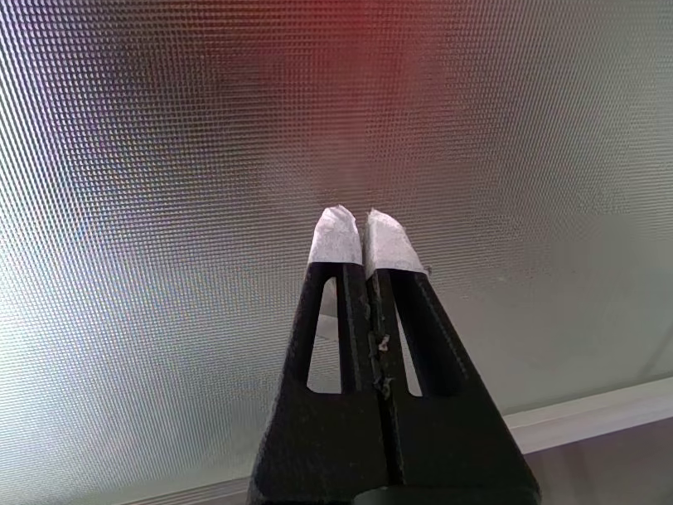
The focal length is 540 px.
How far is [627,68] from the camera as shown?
0.217 meters

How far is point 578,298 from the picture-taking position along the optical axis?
0.980 feet

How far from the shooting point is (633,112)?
23.0 cm

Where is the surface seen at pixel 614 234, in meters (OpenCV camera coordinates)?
(0.141, -0.009, 0.274)

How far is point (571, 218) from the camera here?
261mm

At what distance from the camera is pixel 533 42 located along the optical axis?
0.655 ft

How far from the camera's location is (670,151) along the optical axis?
247 mm

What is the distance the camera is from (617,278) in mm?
295

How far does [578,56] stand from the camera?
20.9 centimetres

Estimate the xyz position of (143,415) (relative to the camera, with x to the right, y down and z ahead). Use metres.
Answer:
(-0.105, 0.089, 0.284)

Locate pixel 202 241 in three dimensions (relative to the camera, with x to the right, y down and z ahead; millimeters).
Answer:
(-56, -5, 218)

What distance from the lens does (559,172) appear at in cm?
24.2
